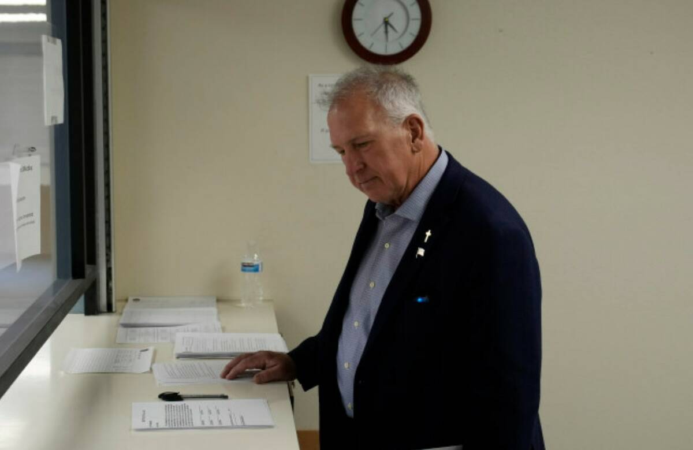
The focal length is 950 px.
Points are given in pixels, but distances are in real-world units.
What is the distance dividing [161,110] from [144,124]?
82 millimetres

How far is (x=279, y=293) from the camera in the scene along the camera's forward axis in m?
3.54

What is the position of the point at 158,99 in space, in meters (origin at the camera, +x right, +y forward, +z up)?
(-0.68, 3.41, 0.45)

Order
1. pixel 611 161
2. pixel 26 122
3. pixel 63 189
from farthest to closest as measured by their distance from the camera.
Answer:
pixel 611 161
pixel 63 189
pixel 26 122

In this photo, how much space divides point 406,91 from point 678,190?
73.4 inches

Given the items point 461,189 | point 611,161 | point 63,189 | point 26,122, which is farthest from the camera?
point 611,161

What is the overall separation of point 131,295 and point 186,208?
14.9 inches

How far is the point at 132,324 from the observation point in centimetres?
308

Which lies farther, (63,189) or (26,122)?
(63,189)

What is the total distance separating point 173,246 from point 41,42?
119 centimetres

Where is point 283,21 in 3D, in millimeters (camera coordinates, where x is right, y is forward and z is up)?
(-226, 3412, 734)

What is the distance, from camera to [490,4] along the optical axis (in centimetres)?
346

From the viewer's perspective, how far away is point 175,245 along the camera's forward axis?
349cm

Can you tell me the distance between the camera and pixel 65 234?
3.01 m

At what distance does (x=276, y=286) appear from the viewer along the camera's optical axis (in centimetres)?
354

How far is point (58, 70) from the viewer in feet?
8.48

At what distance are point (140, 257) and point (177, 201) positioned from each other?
0.25 metres

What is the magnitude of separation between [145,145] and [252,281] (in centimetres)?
63

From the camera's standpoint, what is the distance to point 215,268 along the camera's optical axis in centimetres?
351

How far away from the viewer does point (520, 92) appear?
11.5ft

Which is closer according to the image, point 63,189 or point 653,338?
point 63,189

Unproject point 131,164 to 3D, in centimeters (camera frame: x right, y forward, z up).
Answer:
(-78, 343, 22)

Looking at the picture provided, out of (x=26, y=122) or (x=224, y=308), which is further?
(x=224, y=308)
